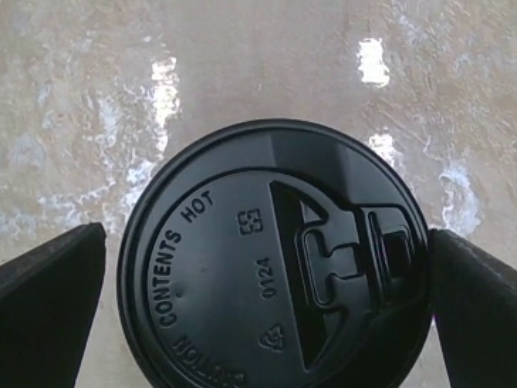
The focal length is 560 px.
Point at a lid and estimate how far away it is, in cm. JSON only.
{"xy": [274, 284], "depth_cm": 14.4}
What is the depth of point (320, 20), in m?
0.271
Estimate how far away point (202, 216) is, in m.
0.145
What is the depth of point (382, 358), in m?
0.143
